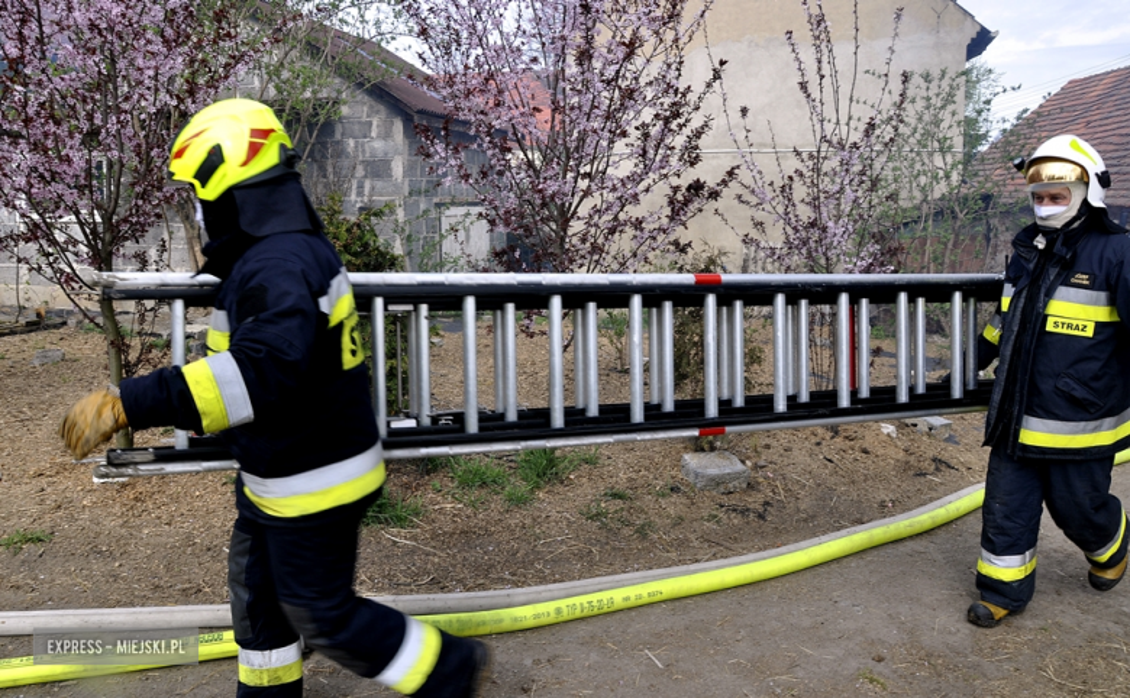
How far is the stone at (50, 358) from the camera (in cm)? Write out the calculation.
Edges: (32, 360), (65, 355)
Physical size ≈ 30.4 cm
Size in pixels = √((65 − 32)² + (360 − 355)²) = 33 px
Focal length ≈ 900 px
Depth = focal length × physical size / size in pixels = 900 × 30.4 / 33 = 829.1 cm
